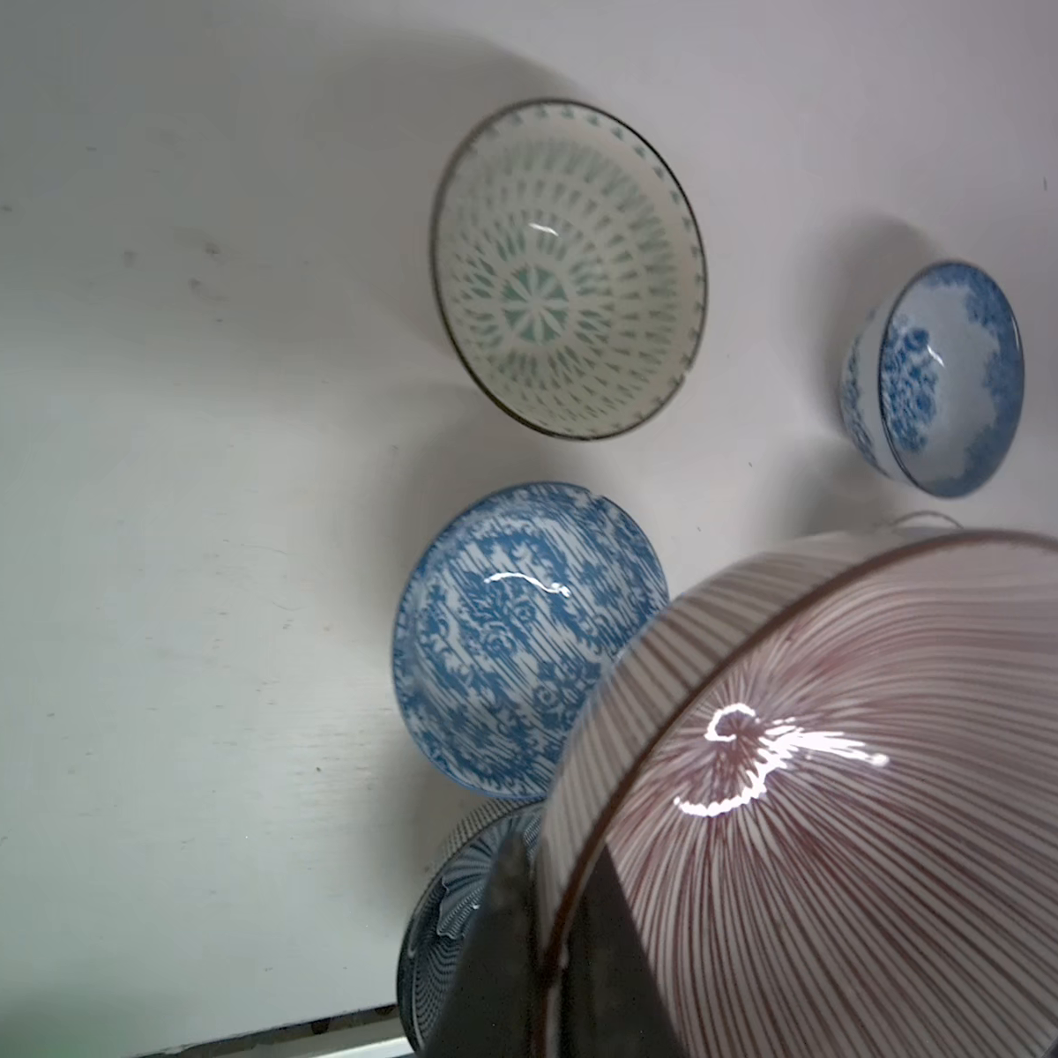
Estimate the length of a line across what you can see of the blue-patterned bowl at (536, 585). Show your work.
True span ~ 11.5 cm
Edge pixels: (430, 759), (598, 496)
Span in pixels = sqrt((598 - 430)**2 + (759 - 496)**2) = 312 px
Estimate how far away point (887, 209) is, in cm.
36.6
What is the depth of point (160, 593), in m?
0.231
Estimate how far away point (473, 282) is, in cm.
25.7
